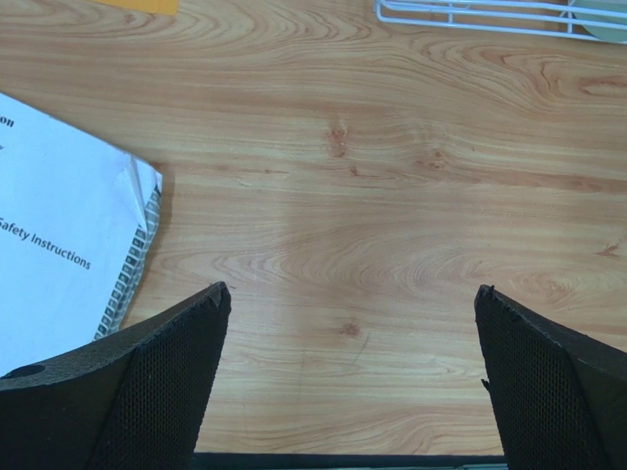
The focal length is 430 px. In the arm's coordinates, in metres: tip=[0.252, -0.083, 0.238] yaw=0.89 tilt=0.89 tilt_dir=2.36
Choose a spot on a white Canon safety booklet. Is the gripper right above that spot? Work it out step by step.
White Canon safety booklet: pixel (18, 245)
Where the gripper would land: (322, 261)
Offset right in the image ~ -0.248 m
Offset up in the image ~ 0.012 m
Image right, in the arm's axes = (cos(yaw), sin(yaw)) = (cos(0.89), sin(0.89)) = (0.629, 0.777)
Image up, in the arm's axes = (-sin(yaw), cos(yaw)) = (-0.777, 0.629)
Move = offset right * image right + offset up * image up = -0.248 * (0.629, 0.777) + 0.012 * (-0.777, 0.629) = (-0.165, -0.185) m
Goal = tip + move = (0.252, -0.083) + (-0.165, -0.185) = (0.087, -0.268) m
Length of the move = sqrt((-0.165)**2 + (-0.185)**2) = 0.248 m
Lined up (within 0.02 m)? 0.248 >= 0.02, so no
